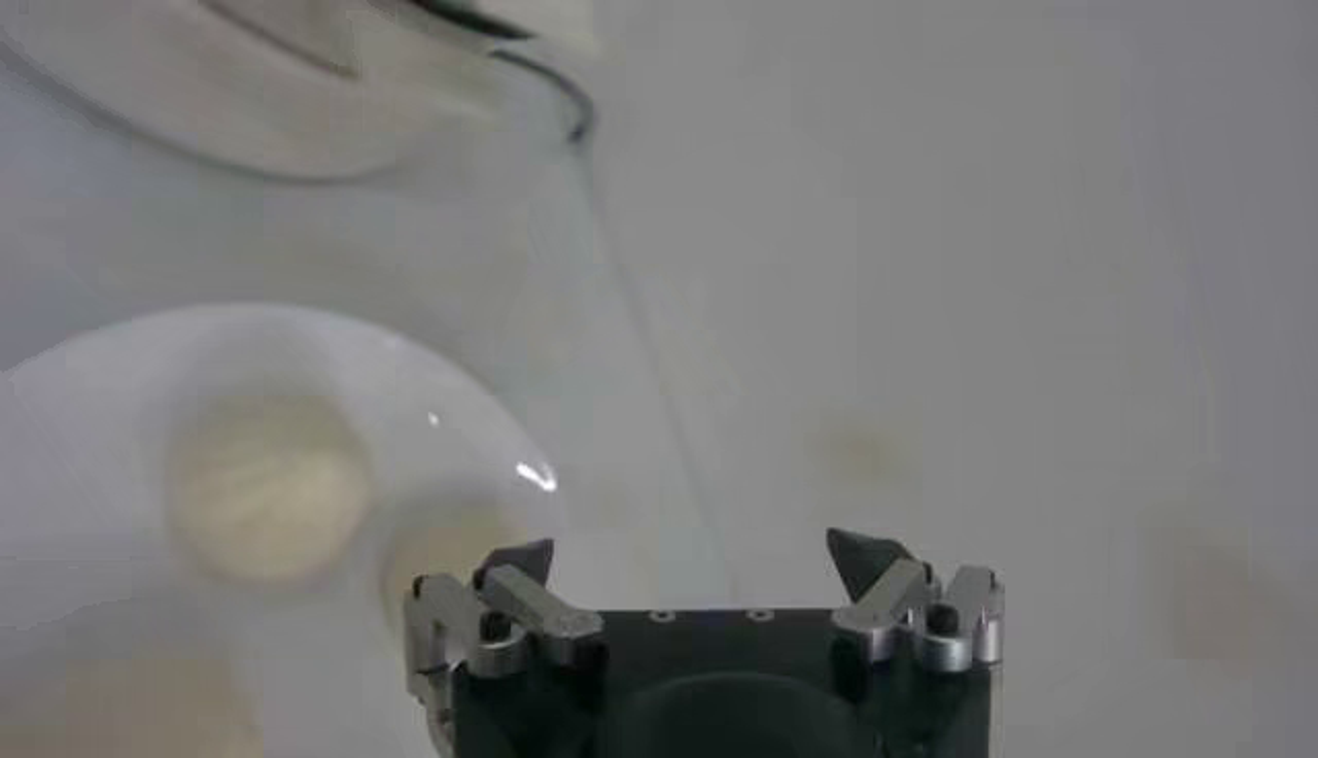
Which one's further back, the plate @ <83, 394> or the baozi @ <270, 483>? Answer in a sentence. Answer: The baozi sits farther back.
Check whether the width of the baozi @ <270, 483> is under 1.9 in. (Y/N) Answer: N
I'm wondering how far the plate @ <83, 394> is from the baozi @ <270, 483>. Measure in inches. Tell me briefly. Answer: Best guess: 3.0 in.
